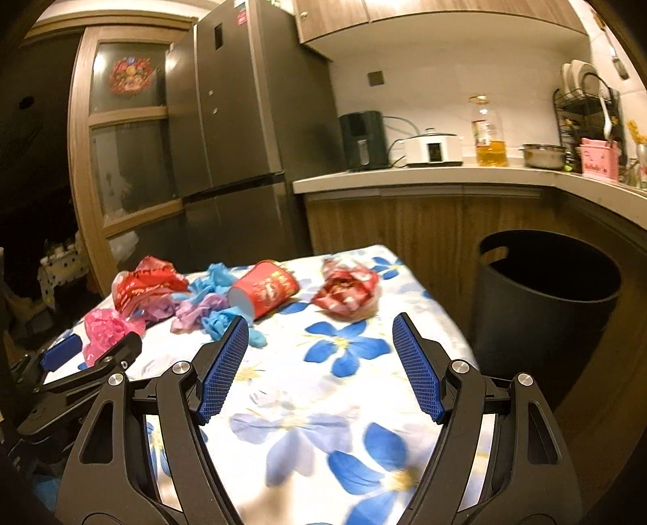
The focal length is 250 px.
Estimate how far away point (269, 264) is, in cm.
36.4
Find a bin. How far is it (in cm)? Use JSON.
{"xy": [517, 310], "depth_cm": 17.3}
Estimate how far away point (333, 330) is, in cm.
28.7
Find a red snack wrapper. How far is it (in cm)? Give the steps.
Position in the image: (349, 294)
Endpoints: (339, 317), (357, 262)
Span in the image = sqrt((357 - 339)^2 + (317 - 262)^2) = 58 px
Physical span: about 7.6 cm
Distance = focal length * physical span / span in the image = 250 * 7.6 / 58 = 32.8 cm
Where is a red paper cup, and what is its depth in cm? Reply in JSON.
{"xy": [266, 286], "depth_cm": 31.9}
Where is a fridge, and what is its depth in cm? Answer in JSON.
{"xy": [252, 114], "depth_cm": 79.1}
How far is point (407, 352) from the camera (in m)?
0.099
